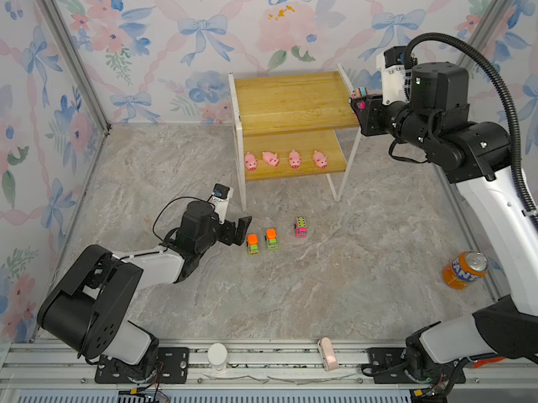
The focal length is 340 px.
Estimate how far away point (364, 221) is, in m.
0.985
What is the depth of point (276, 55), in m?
1.051
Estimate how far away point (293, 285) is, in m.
0.874
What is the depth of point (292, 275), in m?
0.890
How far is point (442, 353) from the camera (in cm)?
61.1
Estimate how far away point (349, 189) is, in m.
1.059
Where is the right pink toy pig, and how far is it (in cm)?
(320, 159), 89.7 cm
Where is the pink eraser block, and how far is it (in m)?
(326, 344), 0.756 m
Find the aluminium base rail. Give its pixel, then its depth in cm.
(227, 377), 74.6 cm
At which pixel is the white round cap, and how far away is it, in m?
(217, 353), 0.706 m
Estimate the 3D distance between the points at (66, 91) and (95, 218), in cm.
39.8
